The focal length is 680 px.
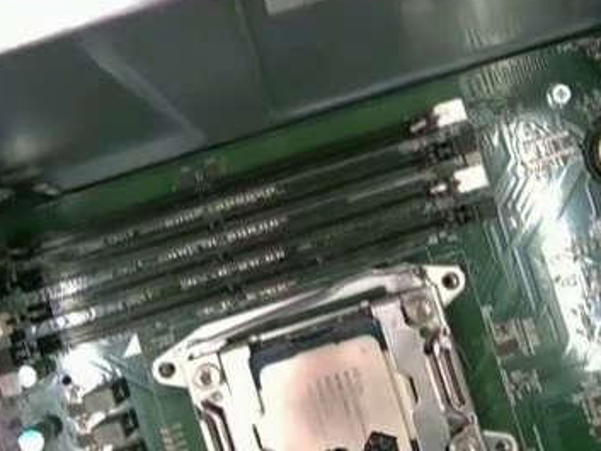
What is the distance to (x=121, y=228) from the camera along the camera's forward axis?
218 millimetres

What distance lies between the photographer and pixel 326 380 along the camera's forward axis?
0.687 feet

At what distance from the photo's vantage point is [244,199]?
0.217 m

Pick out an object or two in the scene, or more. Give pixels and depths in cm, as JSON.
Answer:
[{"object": "cpu", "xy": [320, 399], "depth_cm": 20.9}]

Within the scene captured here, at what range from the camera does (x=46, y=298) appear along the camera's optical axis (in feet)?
0.709

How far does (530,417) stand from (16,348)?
16.2 centimetres

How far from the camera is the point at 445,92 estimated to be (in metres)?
0.218

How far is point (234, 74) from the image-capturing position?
0.483 feet

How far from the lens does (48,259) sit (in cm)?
21.7

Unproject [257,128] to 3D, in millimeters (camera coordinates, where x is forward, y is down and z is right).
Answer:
(213, -31, -13)

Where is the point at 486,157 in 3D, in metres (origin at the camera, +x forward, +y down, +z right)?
(0.217, -0.022, 0.060)

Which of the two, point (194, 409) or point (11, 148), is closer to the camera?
point (11, 148)

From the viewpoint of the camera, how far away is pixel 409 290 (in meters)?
0.213

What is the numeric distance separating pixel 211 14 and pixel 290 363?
128 mm

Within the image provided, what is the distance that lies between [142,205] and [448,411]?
0.385 feet

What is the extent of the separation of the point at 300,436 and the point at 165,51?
13.4cm

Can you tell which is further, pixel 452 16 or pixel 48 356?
pixel 48 356
